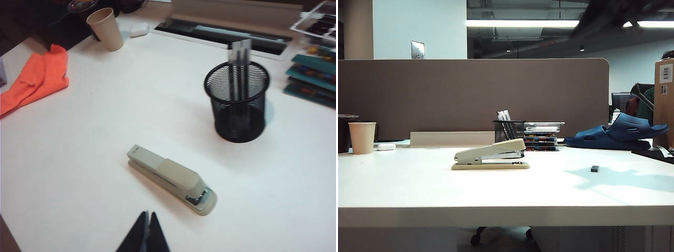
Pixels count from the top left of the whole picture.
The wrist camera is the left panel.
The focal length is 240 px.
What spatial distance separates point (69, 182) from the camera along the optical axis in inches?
16.77

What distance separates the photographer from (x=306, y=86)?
409 millimetres

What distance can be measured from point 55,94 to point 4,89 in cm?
21.9

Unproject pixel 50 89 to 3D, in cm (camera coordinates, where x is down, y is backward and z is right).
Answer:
(-9.0, -61.5, -30.8)

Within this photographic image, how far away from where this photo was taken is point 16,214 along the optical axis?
0.414m

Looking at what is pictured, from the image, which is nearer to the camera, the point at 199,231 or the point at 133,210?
the point at 199,231

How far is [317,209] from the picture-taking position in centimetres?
29.6

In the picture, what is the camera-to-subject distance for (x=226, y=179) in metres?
0.353

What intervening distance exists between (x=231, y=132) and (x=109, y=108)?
27.9 centimetres

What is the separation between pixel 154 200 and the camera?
0.361m

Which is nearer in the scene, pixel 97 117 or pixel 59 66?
pixel 97 117

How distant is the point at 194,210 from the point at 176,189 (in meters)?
0.040

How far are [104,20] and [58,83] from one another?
0.200 metres

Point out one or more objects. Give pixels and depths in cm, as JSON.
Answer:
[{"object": "stapler", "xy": [171, 178], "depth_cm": 31.8}, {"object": "orange cloth", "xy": [35, 79], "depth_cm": 65.5}]

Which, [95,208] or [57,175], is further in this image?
[57,175]

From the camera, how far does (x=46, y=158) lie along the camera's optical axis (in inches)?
18.91

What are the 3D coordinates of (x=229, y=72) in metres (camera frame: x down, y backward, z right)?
(-0.081, -0.364, 0.089)

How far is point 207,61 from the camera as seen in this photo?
54.2cm
